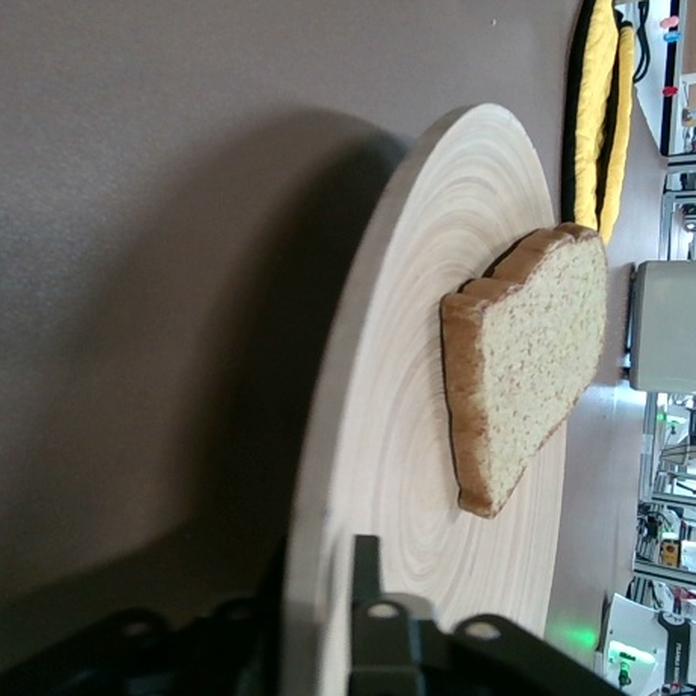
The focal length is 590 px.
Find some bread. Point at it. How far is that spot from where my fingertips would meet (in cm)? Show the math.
Where the fingertips would meet: pixel (329, 591), depth ≈ 16.4 cm
Bread: pixel (521, 326), depth ≈ 26.2 cm
Forward = object depth − fingertip depth = 26.2 − 16.4 = 9.8 cm
Right of the fingertips ≈ 8.0 cm
Down from the fingertips ≈ -8.2 cm
Total distance = √(forward² + right² + down²) = √(9.8² + 8.0² + (-8.2)²) = 15.1 cm
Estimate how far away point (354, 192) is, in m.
0.222
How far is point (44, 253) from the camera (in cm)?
11.9
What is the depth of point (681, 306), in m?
1.043
